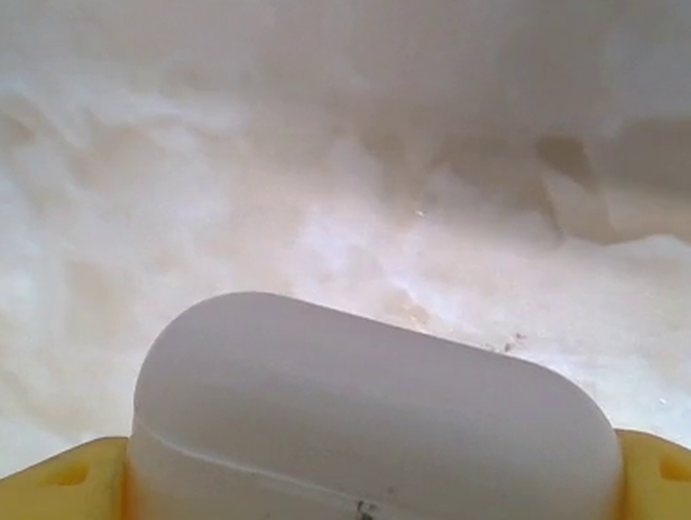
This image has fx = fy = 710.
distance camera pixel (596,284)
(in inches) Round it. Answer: 6 inches
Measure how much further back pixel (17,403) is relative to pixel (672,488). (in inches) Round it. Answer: 5 inches
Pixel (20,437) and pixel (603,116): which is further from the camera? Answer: pixel (20,437)
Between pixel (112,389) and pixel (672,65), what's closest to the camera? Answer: pixel (672,65)
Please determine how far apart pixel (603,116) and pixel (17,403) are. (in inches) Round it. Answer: 7 inches
